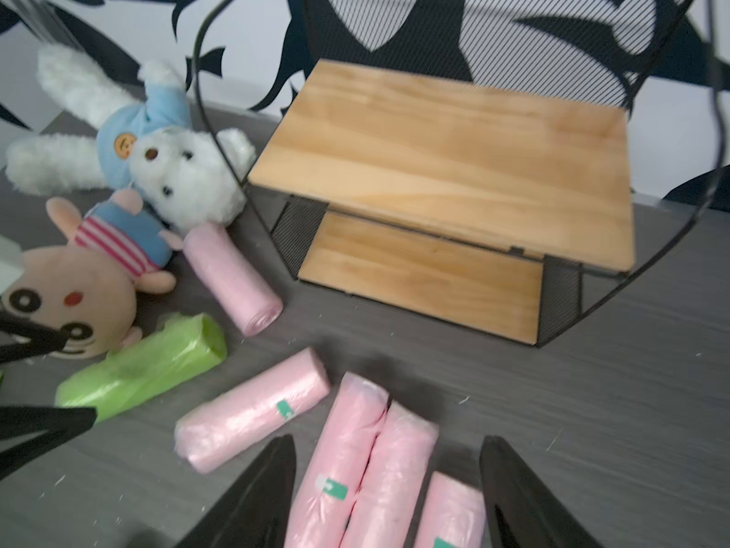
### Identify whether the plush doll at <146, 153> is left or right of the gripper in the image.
Looks like left.

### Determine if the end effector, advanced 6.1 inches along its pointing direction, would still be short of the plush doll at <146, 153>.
yep

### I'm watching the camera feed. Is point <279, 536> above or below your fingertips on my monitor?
In the 2D image, point <279, 536> is below the fingertips.

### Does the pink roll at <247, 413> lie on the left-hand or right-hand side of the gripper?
Left.

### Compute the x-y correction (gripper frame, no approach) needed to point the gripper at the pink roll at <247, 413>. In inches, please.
To center the pink roll at <247, 413> on the tool axis, the gripper moves 5.4 inches left and 5.7 inches down.

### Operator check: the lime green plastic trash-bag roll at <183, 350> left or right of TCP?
It's left for the lime green plastic trash-bag roll at <183, 350>.

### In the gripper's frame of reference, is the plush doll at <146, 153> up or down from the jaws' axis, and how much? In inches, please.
The gripper's vertical error to the plush doll at <146, 153>, expressed in its own frame, is 2.0 inches up.

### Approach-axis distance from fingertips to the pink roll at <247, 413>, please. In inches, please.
About 5.4 inches along the axis.

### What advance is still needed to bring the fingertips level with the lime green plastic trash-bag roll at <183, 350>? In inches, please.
That'd be 7.1 inches.

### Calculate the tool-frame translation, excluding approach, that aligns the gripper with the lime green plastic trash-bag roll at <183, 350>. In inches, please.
Aligning the claw with the lime green plastic trash-bag roll at <183, 350> in the tool frame takes 8.4 inches left and 4.4 inches down.

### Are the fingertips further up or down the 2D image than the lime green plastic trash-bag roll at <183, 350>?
In the 2D image, the fingertips appear further down.

